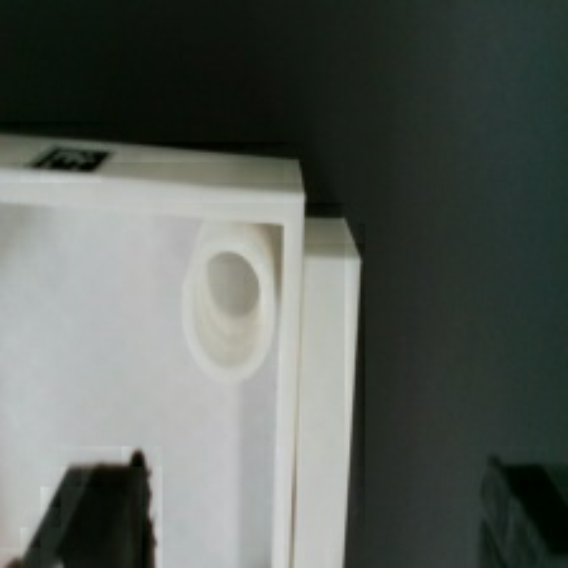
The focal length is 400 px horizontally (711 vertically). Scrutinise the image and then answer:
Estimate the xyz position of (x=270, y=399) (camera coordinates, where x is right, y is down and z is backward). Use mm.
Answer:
(-8, 31, -181)

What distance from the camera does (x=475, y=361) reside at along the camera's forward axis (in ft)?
0.611

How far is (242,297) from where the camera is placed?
0.167m

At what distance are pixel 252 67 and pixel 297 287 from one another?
5.2 cm

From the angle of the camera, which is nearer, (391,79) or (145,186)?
(145,186)

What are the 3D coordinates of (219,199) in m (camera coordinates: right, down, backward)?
(-0.023, -0.015, -0.135)

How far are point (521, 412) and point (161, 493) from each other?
0.566ft

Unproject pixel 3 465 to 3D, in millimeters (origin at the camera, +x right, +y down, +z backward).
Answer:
(-128, 47, -180)

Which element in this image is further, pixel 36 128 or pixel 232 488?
pixel 232 488

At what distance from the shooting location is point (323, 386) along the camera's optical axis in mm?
153

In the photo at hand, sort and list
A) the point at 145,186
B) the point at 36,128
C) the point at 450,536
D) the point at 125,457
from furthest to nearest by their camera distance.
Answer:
the point at 450,536, the point at 125,457, the point at 36,128, the point at 145,186

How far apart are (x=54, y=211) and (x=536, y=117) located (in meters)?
0.197

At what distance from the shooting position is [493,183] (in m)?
0.170

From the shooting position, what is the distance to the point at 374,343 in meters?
0.181

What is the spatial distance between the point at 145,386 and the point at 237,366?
0.171 feet

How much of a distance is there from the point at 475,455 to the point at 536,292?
0.052 metres

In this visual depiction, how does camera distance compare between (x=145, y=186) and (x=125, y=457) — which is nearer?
(x=145, y=186)

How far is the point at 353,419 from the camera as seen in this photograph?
0.188 meters

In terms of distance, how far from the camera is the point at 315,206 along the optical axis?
0.167 metres

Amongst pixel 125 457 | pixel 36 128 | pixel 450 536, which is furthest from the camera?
pixel 450 536

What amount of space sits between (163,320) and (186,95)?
0.178ft

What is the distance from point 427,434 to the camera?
0.632 ft

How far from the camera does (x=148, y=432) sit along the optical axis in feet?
0.593
